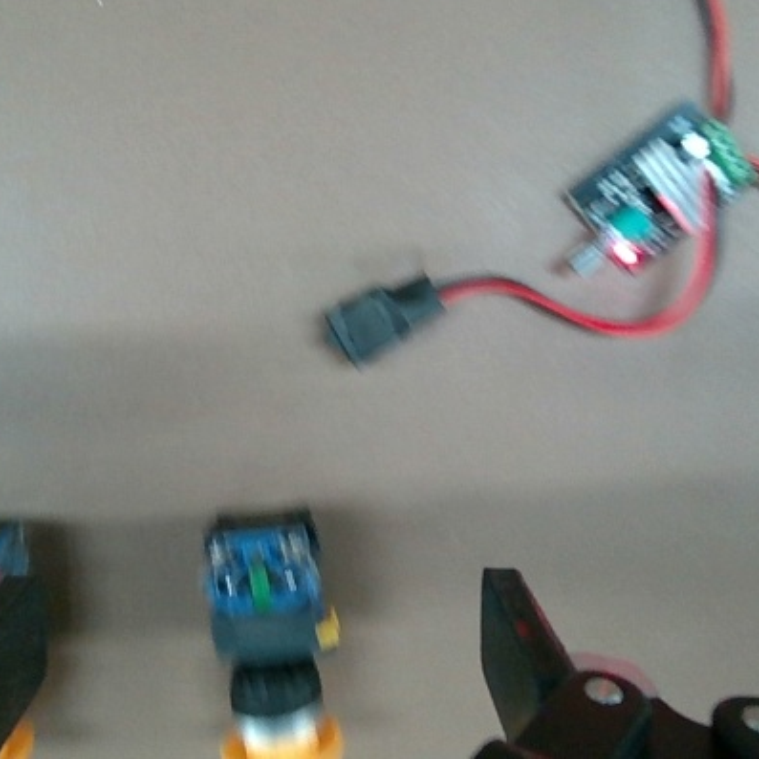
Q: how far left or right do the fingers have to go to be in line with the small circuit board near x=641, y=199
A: Measured left/right from the fingertips, the small circuit board near x=641, y=199 sits 11.6 cm right.
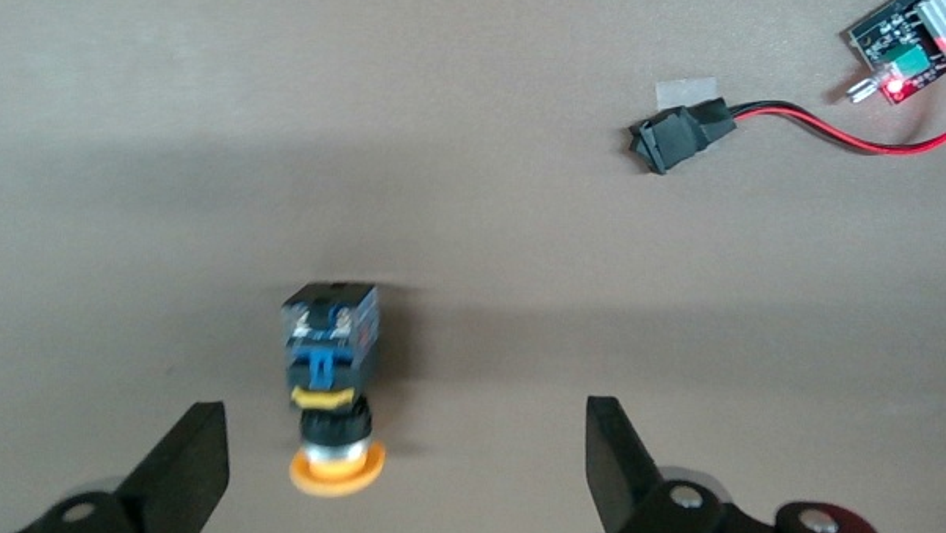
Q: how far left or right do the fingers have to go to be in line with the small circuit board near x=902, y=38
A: Measured left/right from the fingertips, the small circuit board near x=902, y=38 sits 18.3 cm right.
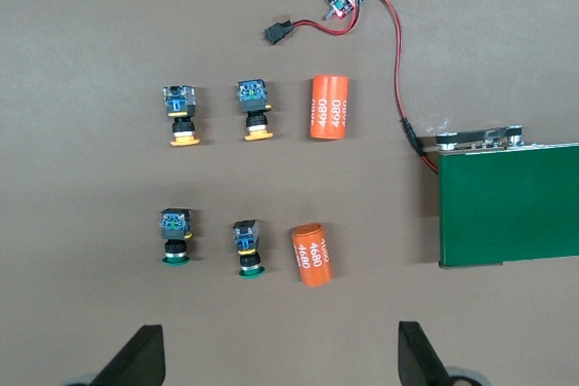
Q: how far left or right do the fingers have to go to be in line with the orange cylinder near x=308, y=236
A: Measured left/right from the fingertips, the orange cylinder near x=308, y=236 sits 1.0 cm right.
